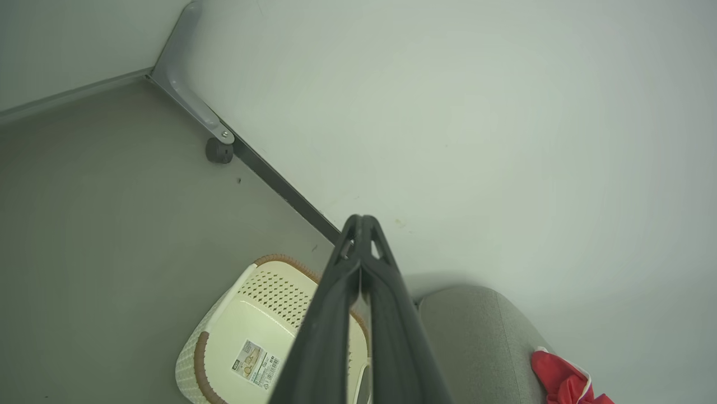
In terms of distance to the camera, between the printed label at pixel column 256, row 361 and the surface at column 260, row 191 the larger belongs to the surface at column 260, row 191.
The estimated distance from the surface at column 318, row 77 to the printed label at pixel column 256, row 361 is 0.583 m.
From the camera, the surface at column 419, row 238 is more distant than the surface at column 243, row 248 by 0.154 m.
Looking through the camera, the surface at column 318, row 77 is about 0.563 m away.
The camera sees the surface at column 531, row 210 at a depth of 0.644 m.
